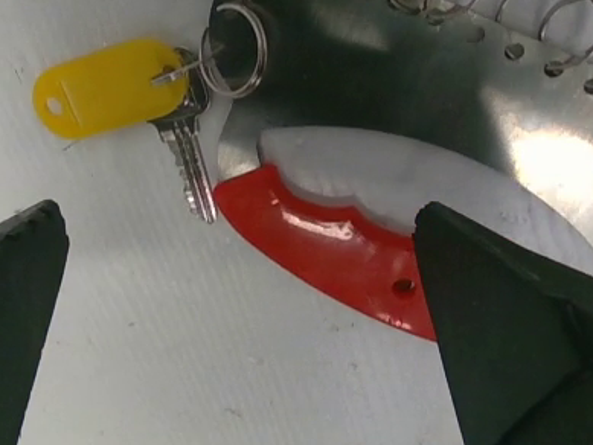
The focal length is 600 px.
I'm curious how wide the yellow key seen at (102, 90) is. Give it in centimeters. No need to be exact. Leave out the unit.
2

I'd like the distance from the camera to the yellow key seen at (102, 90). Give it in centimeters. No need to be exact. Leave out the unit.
16

